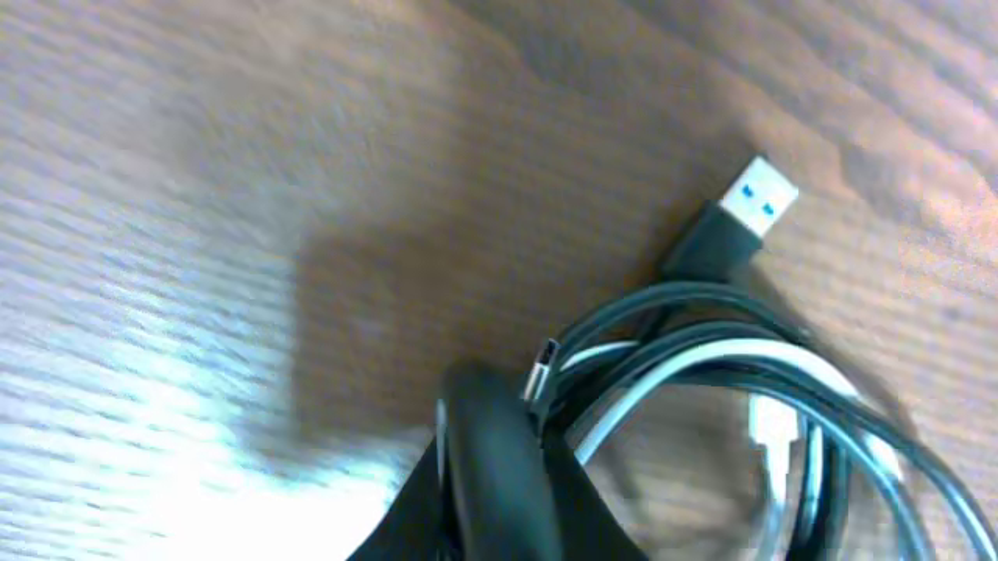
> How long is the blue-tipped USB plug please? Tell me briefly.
Looks like 3.3 cm.
